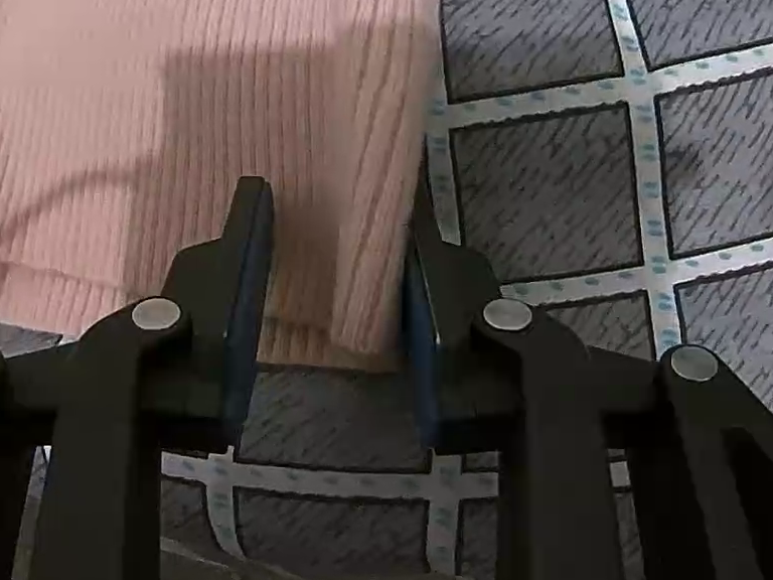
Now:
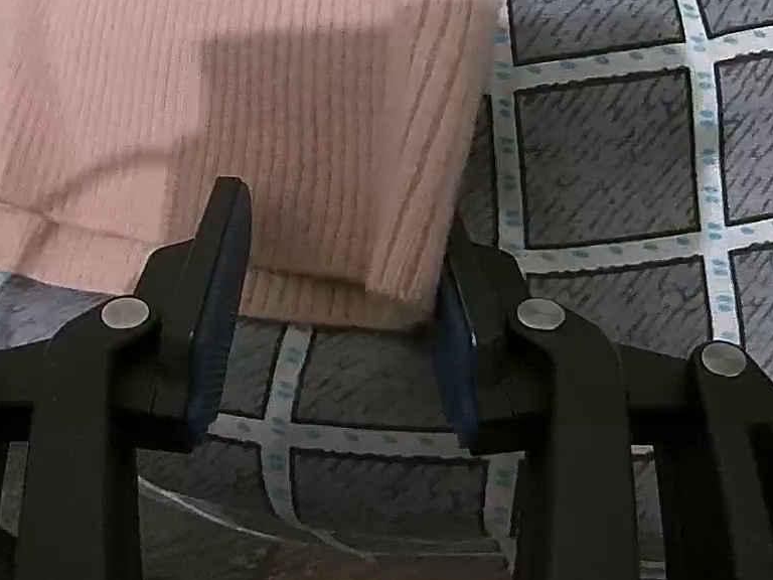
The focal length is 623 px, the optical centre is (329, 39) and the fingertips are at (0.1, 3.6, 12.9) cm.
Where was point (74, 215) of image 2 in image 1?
[20, 255]
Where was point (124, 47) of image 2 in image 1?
[68, 86]
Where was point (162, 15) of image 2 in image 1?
[104, 53]
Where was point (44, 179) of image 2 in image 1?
out of view
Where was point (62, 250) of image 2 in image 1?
[9, 289]
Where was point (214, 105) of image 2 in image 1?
[153, 148]
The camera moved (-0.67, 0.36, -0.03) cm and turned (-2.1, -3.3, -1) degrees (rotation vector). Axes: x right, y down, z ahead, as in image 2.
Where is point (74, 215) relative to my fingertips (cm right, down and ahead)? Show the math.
In image 1: (20, 255)
Lens distortion: too large to triangulate
Depth ≈ 14.1 cm
Right of the camera ≈ -6.3 cm
Down from the camera ≈ 4.4 cm
From the fingertips = (right, down, depth) − fingertips = (-6.3, 4.4, 14.1) − (0.1, 3.6, 12.9) = (-6.4, 0.8, 1.2) cm
Would the fingertips close on that exact spot? no
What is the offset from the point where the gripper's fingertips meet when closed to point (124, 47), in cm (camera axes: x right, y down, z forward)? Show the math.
In image 1: (68, 86)
Lens distortion: too large to triangulate
Depth ≈ 14.9 cm
Right of the camera ≈ -5.1 cm
Down from the camera ≈ 0.2 cm
From the fingertips = (right, down, depth) − fingertips = (-5.1, 0.2, 14.9) − (0.1, 3.6, 12.9) = (-5.2, -3.4, 2.0) cm
Would the fingertips close on that exact spot? no
